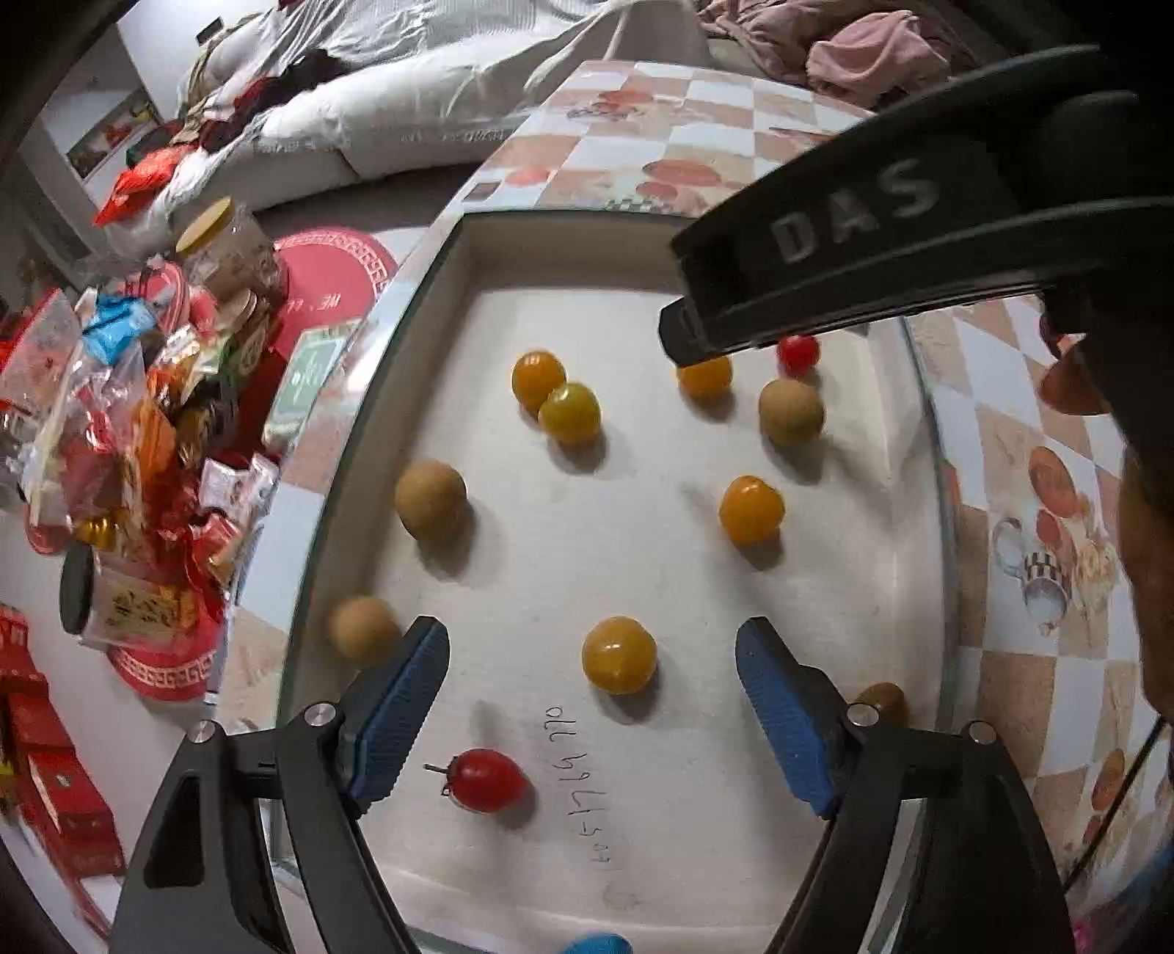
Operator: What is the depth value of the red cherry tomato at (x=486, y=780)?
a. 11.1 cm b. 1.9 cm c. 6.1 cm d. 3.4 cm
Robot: a
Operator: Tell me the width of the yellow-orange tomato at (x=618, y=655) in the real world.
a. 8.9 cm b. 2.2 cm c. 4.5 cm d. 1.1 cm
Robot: b
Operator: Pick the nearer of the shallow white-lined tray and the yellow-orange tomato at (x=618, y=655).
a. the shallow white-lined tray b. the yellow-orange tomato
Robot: b
